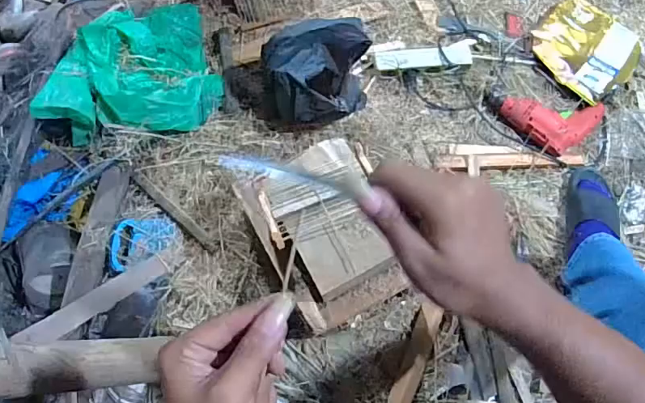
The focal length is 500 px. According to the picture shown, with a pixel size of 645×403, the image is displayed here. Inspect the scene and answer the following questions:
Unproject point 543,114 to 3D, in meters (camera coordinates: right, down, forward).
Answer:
(0.444, -0.186, 0.921)

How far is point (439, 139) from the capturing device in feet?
3.124

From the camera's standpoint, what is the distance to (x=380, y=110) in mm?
980

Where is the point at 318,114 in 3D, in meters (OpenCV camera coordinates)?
(-0.004, -0.151, 0.854)

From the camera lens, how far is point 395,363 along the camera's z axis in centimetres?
81.3

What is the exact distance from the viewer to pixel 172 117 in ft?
2.907

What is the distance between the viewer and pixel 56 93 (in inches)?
32.02

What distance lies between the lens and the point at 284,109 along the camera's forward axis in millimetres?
872

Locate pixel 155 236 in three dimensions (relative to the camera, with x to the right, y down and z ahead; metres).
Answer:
(-0.312, 0.062, 0.902)

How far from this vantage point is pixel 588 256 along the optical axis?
0.674m

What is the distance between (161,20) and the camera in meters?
0.964

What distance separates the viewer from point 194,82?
919 mm
